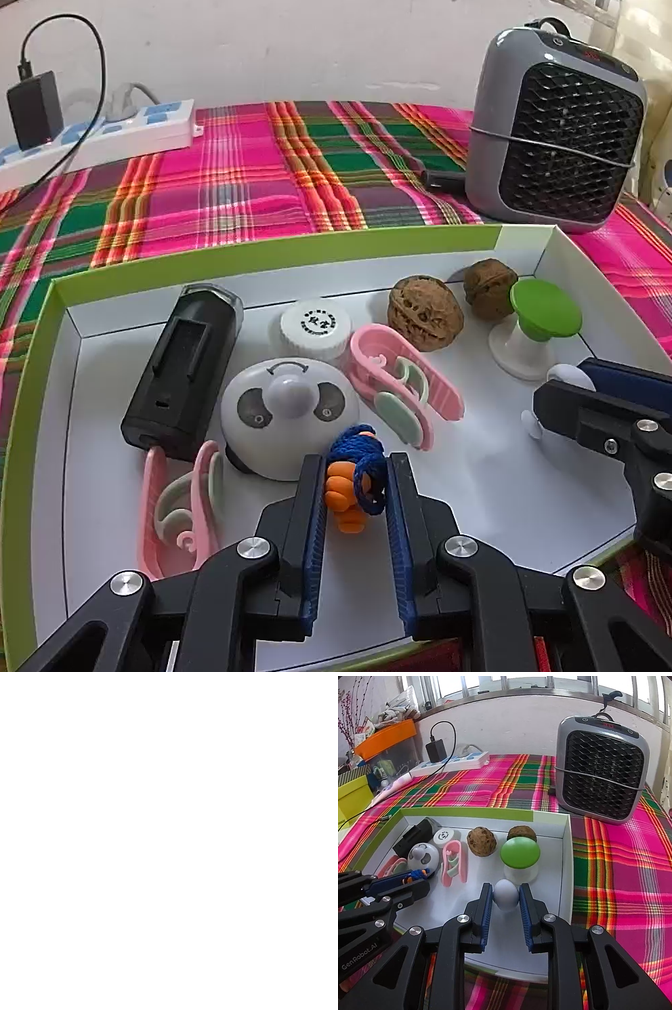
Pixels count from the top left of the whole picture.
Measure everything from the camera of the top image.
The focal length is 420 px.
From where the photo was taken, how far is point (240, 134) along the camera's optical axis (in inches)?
13.34

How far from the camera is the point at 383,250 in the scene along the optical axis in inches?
7.01

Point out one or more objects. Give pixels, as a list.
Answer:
- blue cord (358, 448)

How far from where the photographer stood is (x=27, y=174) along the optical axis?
27.3 centimetres

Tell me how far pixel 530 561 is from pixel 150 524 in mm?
120

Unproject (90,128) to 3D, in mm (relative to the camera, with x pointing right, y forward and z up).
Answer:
(-209, 278, 178)

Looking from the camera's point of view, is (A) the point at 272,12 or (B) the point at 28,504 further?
(A) the point at 272,12

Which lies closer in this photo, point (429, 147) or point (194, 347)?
point (194, 347)

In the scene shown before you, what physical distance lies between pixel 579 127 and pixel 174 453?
0.866ft

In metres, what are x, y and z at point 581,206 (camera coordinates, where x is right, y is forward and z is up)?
(0.159, 0.229, 0.087)

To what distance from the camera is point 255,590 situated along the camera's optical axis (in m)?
0.069

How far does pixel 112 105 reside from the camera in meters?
0.299

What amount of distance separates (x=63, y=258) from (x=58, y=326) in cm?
9.1

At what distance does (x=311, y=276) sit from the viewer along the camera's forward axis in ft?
0.576

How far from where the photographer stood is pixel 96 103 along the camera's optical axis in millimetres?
397

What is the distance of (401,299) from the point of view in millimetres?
161

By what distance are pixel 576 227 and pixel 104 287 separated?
0.280m

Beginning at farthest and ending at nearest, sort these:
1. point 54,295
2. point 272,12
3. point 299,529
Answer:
point 272,12 → point 54,295 → point 299,529
